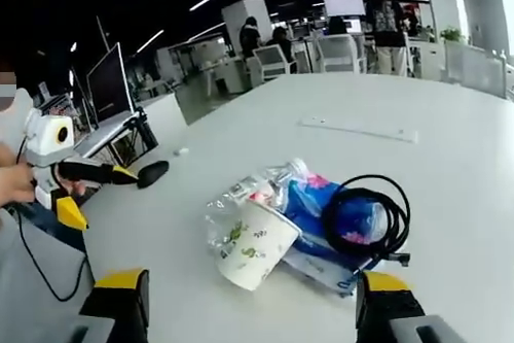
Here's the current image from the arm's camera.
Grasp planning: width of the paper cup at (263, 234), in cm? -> Around 5.6 cm across.
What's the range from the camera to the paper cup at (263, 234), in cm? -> Approximately 20.0 cm.
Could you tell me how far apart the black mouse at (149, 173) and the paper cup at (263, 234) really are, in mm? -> That's roughly 401 mm.
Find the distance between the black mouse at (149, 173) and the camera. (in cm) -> Close to 50.0 cm.
